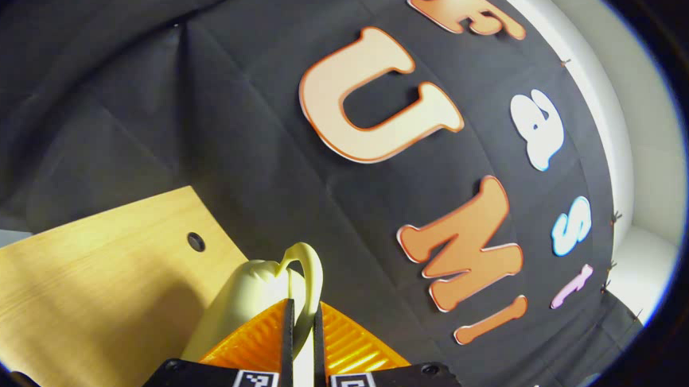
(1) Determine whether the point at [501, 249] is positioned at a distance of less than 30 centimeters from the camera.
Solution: no
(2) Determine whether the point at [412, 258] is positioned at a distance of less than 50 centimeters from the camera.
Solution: no
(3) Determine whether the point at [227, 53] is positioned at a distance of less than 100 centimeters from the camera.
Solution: yes
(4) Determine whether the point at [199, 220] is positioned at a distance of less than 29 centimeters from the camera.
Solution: no
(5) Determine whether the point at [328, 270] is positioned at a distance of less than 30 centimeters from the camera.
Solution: no
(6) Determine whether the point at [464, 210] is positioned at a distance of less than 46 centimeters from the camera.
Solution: no
